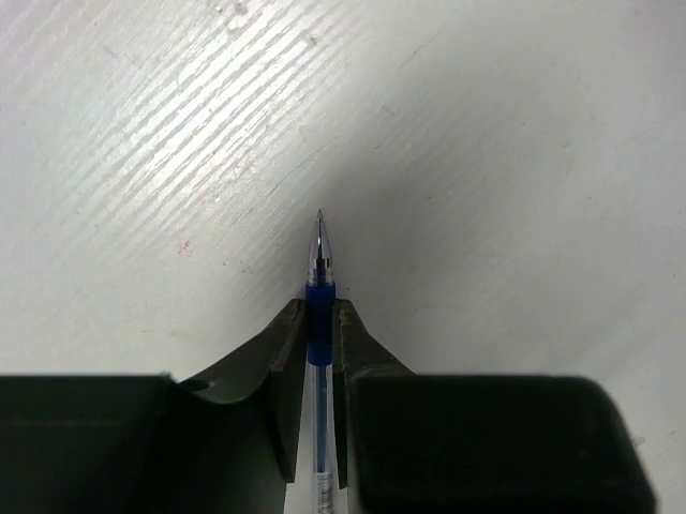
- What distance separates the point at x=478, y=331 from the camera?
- 15.6 cm
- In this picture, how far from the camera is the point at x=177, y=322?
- 14.8 cm
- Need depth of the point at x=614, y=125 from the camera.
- 13.8 cm
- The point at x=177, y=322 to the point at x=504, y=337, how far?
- 12.0 cm
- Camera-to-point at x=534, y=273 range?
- 15.1 cm
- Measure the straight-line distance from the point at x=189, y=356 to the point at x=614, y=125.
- 16.6 cm
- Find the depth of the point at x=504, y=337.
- 15.8 cm
